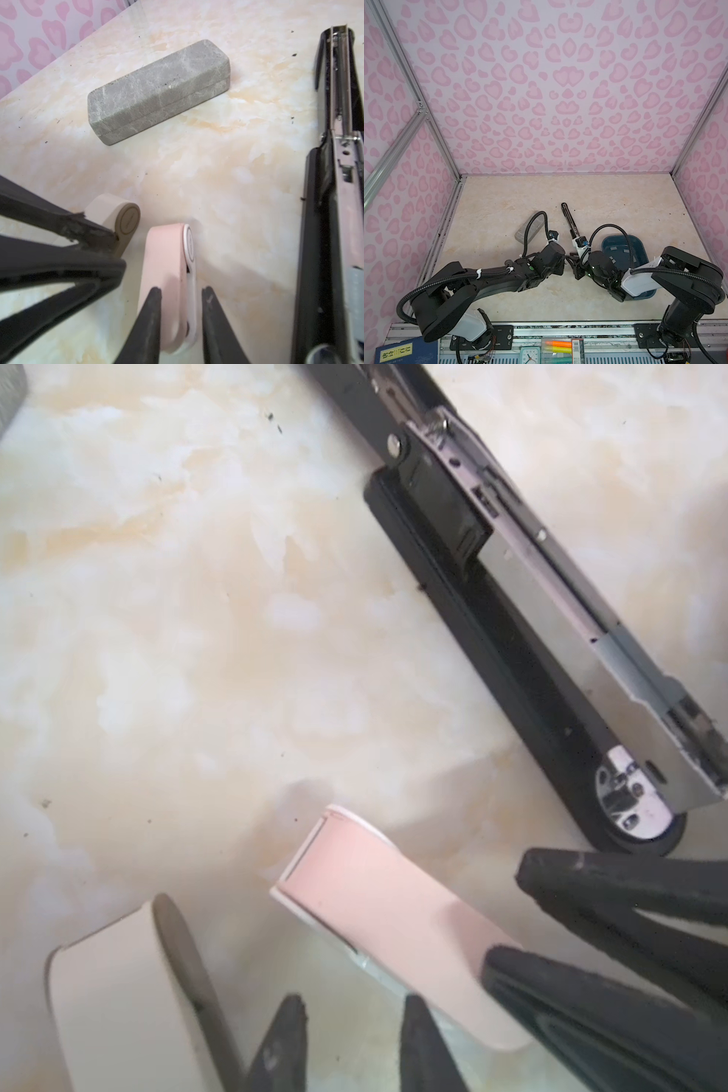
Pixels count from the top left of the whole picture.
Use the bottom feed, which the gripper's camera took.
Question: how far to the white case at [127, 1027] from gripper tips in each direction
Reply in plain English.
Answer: It needs 43 mm to the left, 4 mm down and 3 mm forward.

